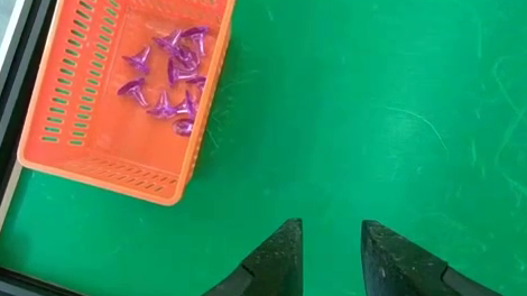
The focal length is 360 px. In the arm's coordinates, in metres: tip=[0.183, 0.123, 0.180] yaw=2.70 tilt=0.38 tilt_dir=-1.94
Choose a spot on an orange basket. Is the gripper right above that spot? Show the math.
Orange basket: pixel (93, 141)
Where the gripper would land: (321, 203)
Error right in the picture ≈ -0.182 m
Error up in the picture ≈ 0.051 m
Picture right, in the arm's axes = (cos(yaw), sin(yaw)) = (cos(2.70), sin(2.70)) = (-0.904, 0.427)
Picture up, in the arm's axes = (-sin(yaw), cos(yaw)) = (-0.427, -0.904)
Move = error right · picture right + error up · picture up = -0.182 · (-0.904, 0.427) + 0.051 · (-0.427, -0.904) = (0.143, -0.124) m
New position = tip + move = (0.183, 0.123) + (0.143, -0.124) = (0.326, -0.001) m
Distance to move = √(0.143² + (-0.124)²) = 0.189 m
Lined up (within 0.02 m)? 0.189 ≥ 0.02, so no
